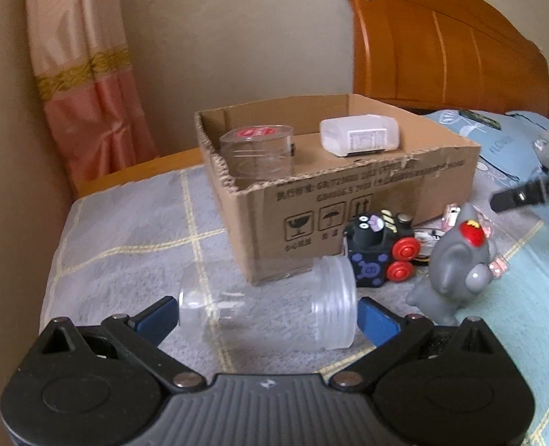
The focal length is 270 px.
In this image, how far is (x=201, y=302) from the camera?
11.9cm

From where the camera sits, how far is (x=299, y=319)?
0.118 m

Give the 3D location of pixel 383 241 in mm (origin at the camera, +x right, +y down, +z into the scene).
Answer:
(69, 11, 164)

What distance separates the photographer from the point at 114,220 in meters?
0.256

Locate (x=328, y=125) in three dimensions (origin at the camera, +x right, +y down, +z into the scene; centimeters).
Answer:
(6.6, -11.9, 31.4)

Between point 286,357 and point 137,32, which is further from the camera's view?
point 137,32

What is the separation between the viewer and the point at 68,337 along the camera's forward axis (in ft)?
0.211

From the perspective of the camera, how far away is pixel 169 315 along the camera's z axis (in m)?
0.115

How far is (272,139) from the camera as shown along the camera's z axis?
0.262 metres

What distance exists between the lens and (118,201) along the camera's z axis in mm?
289

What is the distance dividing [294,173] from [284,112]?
14.6 centimetres

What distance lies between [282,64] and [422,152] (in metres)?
0.813

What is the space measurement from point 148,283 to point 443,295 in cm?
20.2

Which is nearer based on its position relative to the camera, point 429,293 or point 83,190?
point 429,293

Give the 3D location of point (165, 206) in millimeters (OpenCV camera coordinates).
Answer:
(-115, -18, 273)

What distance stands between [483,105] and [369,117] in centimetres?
107.2

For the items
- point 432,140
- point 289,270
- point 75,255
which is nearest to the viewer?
point 289,270

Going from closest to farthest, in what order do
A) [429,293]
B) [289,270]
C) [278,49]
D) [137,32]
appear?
[289,270] → [429,293] → [137,32] → [278,49]

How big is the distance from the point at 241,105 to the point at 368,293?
11.51 inches

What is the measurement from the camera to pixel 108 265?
0.202 metres

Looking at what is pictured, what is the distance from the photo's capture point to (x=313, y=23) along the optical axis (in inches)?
29.74

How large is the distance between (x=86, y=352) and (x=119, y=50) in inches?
28.00

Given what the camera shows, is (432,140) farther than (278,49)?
No
